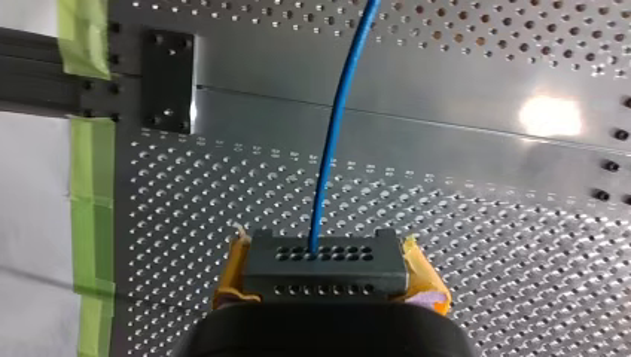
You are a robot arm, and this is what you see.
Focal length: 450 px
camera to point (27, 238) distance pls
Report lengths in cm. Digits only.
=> 52.8
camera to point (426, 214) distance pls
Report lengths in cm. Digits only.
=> 46.6
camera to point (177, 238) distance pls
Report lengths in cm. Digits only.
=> 50.5
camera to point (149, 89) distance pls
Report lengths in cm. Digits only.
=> 45.9
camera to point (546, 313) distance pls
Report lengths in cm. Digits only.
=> 48.0
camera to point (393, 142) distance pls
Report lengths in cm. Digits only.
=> 44.9
